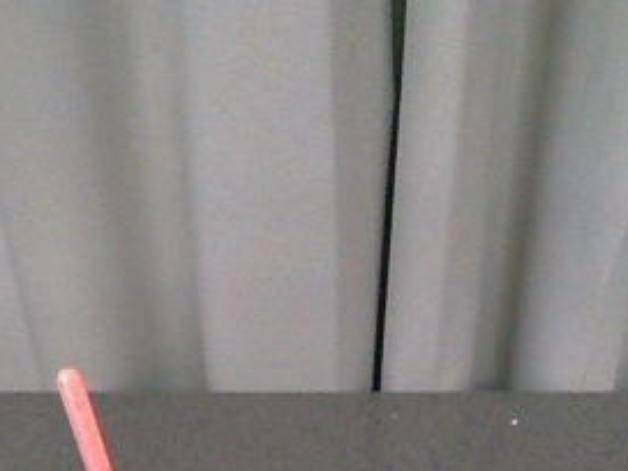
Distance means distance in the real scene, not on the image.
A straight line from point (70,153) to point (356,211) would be 19.2 centimetres long.
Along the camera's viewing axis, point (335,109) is 58.1 centimetres out.
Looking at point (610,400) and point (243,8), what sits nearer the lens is point (243,8).
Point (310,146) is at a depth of 59.1 centimetres.
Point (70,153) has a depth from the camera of 60.8 centimetres.
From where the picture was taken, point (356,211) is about 62.6 centimetres away.
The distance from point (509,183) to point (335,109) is 14.6 centimetres.
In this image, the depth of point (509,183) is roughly 65.1 centimetres.
